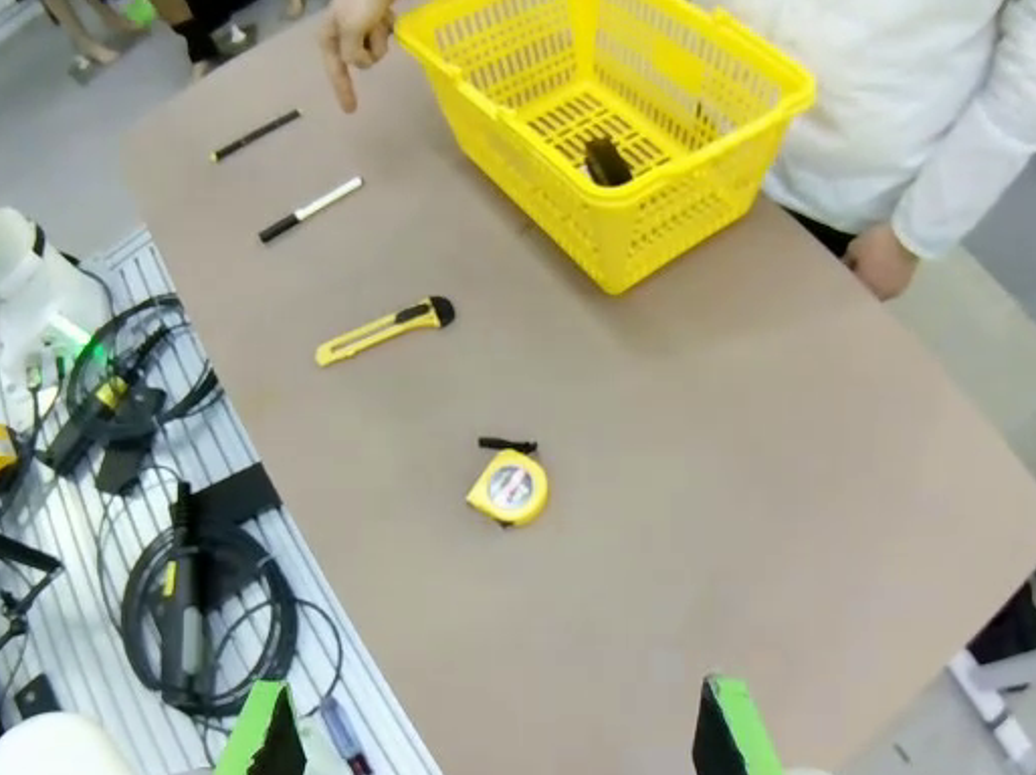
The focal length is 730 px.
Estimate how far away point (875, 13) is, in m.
0.490
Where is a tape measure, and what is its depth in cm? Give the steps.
Position in the image: (511, 491)
Edges: (501, 524), (519, 443)
Span in the image = sqrt((519 - 501)**2 + (524 - 443)**2) = 83 px
Actual span ~ 7.3 cm
Depth = focal length * actual span / span in the image = 730 * 7.3 / 83 = 64.2 cm
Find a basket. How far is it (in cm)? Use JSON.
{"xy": [546, 63], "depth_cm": 75.7}
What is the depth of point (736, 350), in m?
0.658
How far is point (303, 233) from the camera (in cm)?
78.9
